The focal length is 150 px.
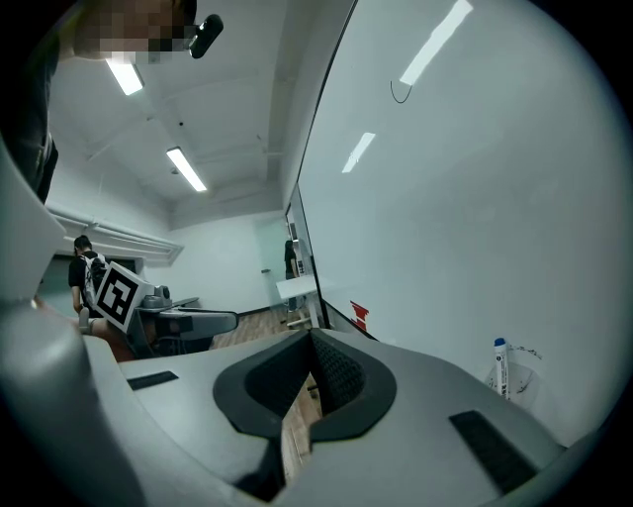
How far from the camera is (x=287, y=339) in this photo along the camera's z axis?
8.9 cm

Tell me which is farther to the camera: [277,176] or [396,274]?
[277,176]

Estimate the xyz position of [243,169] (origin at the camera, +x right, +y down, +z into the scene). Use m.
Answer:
(-1.594, -1.938, 2.947)

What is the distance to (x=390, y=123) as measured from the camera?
20.6cm

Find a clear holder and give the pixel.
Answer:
[521,385]

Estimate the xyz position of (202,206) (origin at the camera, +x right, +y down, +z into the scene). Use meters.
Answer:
(-2.768, -1.206, 3.106)

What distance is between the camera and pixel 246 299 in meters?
3.305

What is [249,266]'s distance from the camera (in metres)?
3.366

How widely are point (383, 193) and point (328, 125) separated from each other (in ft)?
1.163

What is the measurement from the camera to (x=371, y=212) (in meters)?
0.341

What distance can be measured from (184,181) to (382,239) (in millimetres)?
3917

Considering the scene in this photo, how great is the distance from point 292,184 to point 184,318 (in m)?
2.722

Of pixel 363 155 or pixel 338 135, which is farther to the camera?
pixel 338 135

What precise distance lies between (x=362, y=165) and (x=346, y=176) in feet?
0.283

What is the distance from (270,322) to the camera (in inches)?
108.83

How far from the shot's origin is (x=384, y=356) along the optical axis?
0.062 m

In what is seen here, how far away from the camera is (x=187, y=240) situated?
2975 millimetres

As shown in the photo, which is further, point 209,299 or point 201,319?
point 209,299
